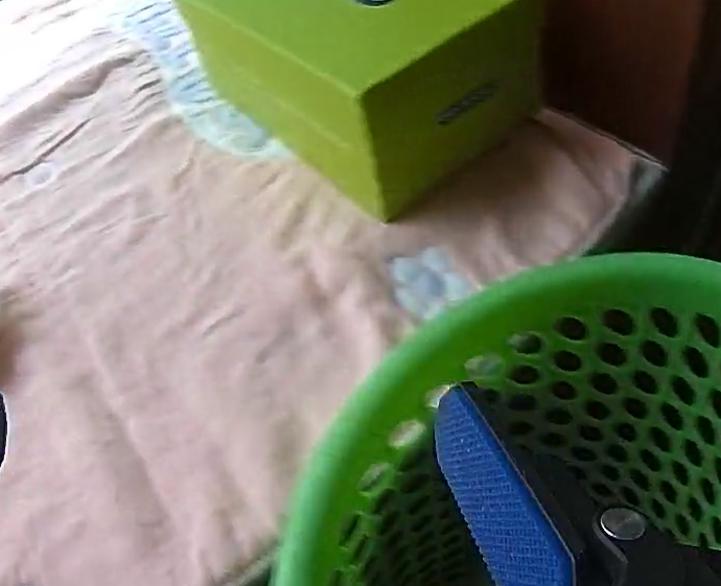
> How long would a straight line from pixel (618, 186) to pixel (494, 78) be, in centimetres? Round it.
About 9 cm
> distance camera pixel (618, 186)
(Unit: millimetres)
About 350 mm
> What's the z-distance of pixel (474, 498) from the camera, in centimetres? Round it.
About 10 cm
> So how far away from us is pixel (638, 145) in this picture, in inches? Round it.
About 15 in
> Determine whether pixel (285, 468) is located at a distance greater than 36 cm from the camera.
No
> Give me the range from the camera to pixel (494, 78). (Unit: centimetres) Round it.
About 34 cm
